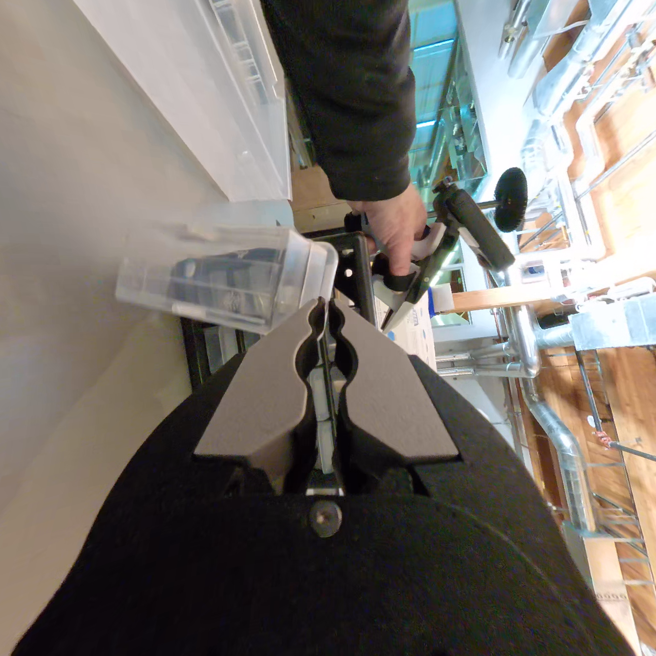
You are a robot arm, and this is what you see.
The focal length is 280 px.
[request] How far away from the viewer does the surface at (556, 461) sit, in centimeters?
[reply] approximately 346.2 cm
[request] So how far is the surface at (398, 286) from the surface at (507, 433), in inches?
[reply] approximately 201.0 in
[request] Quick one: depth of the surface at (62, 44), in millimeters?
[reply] approximately 213 mm
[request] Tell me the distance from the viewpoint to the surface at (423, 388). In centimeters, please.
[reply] approximately 8.2 cm
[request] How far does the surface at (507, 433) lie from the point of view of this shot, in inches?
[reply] approximately 169.6 in
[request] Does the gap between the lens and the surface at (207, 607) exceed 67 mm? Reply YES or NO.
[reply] NO
